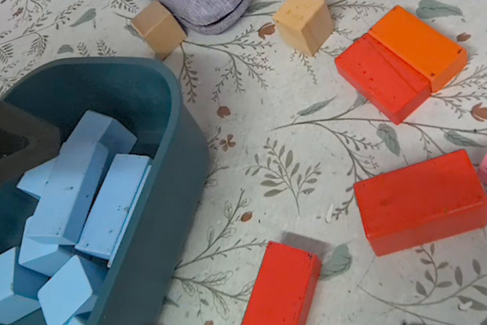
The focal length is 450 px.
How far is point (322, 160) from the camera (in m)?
0.28
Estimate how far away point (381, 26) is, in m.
0.31
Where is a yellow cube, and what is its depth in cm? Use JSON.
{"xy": [303, 20], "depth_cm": 31.5}
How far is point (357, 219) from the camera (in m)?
0.26
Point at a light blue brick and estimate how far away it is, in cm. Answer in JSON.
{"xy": [5, 284], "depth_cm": 27.6}
